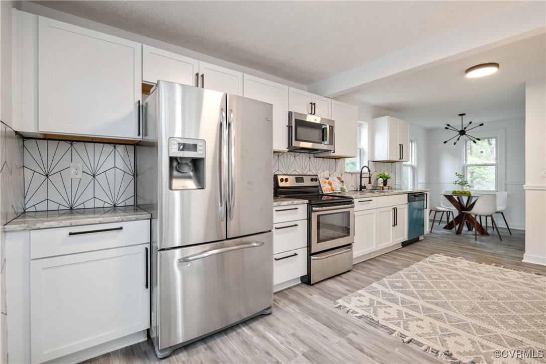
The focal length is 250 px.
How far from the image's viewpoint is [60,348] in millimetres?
1464

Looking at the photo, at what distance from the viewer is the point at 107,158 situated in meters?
2.17

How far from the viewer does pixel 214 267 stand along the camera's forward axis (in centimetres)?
178

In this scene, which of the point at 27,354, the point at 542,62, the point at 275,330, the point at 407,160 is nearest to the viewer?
the point at 27,354

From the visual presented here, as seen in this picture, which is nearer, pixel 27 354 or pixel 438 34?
pixel 27 354

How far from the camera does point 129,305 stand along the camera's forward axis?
5.48ft

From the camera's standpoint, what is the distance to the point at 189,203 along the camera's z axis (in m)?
1.66

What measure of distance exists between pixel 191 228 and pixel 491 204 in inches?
214

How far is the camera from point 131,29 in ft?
7.47

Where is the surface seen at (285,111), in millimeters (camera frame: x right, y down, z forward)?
(149, -822, 2955)

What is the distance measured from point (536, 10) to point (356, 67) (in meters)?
1.55

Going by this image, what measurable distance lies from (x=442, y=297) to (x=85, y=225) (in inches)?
115

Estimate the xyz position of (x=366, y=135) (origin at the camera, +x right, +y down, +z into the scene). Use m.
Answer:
(1.67, -0.82, 4.54)

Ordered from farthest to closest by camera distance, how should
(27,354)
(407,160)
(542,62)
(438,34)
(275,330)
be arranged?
(407,160), (542,62), (438,34), (275,330), (27,354)

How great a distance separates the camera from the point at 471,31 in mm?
2250

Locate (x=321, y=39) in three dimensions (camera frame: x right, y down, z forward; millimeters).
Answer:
(462, -1368, 2451)

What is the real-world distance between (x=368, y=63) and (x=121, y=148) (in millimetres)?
2805

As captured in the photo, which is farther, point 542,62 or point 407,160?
point 407,160

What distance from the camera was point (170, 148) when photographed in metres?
1.61

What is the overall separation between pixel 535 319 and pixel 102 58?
382 cm

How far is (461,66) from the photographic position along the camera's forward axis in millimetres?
3037

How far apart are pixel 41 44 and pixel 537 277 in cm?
497

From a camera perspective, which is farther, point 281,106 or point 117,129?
point 281,106
